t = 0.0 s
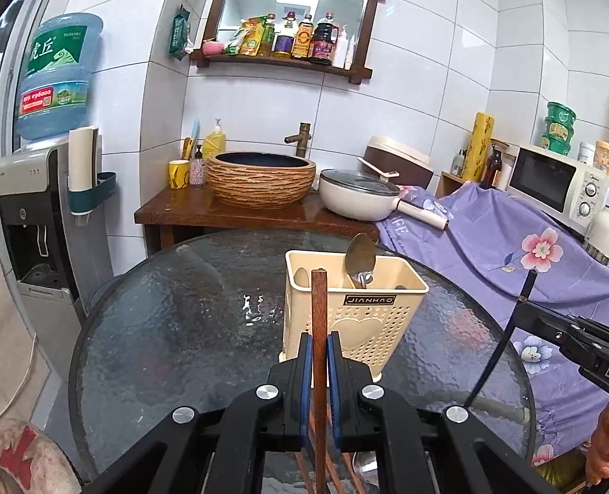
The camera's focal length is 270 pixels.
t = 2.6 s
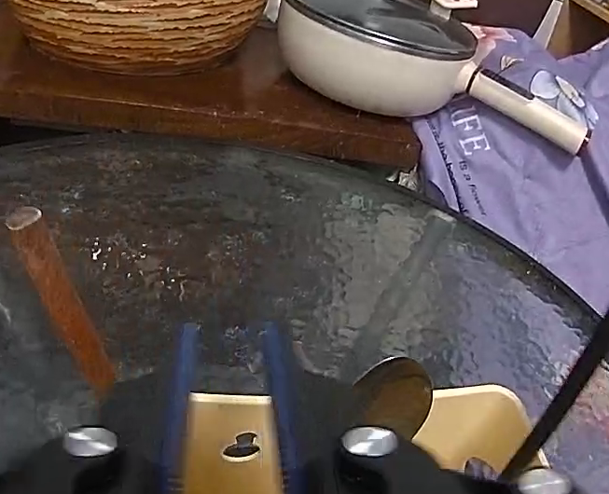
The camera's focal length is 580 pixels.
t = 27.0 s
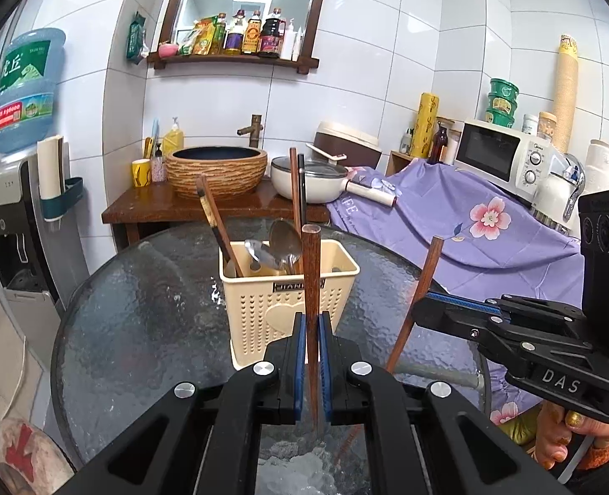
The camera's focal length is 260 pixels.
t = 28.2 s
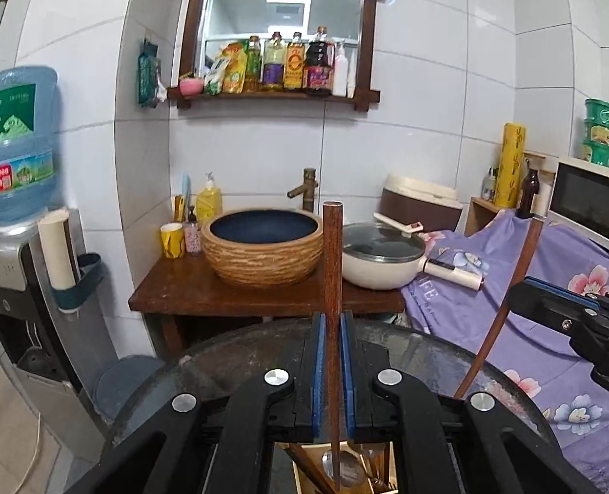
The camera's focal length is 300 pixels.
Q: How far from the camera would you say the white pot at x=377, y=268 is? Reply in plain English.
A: From the lens, the white pot at x=377, y=268 is about 77.0 cm away.
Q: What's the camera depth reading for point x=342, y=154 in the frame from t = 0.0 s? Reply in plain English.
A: Point x=342, y=154 in the frame from t = 0.0 s is at a depth of 118.6 cm.
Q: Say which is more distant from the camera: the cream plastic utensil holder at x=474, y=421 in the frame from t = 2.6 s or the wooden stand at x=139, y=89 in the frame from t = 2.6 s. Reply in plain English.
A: Depth comparison of the cream plastic utensil holder at x=474, y=421 in the frame from t = 2.6 s and the wooden stand at x=139, y=89 in the frame from t = 2.6 s: the farther is the wooden stand.
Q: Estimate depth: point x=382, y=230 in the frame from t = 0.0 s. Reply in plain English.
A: Looking through the camera, point x=382, y=230 in the frame from t = 0.0 s is about 87.0 cm away.
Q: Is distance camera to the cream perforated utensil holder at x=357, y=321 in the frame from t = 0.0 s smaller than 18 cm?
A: No.
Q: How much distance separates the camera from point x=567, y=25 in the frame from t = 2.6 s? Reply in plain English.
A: Point x=567, y=25 in the frame from t = 2.6 s lies at roughly 112.0 cm from the camera.
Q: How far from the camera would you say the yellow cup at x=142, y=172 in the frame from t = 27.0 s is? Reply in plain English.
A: In camera coordinates, the yellow cup at x=142, y=172 in the frame from t = 27.0 s has a depth of 86.6 cm.
